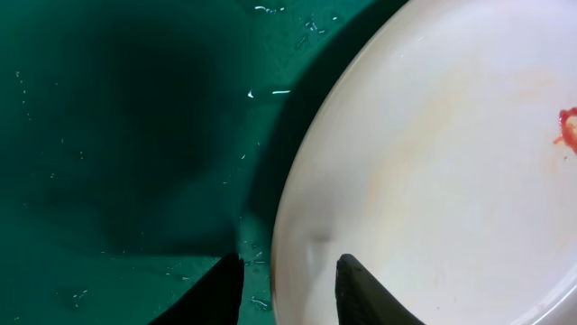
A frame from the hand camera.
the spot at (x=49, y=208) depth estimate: 0.086 metres.
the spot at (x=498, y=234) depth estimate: 0.127 metres.
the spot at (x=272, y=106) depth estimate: 0.091 metres.
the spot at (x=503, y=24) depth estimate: 0.097 metres.
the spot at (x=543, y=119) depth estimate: 0.113 metres.
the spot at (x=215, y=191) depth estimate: 0.095 metres.
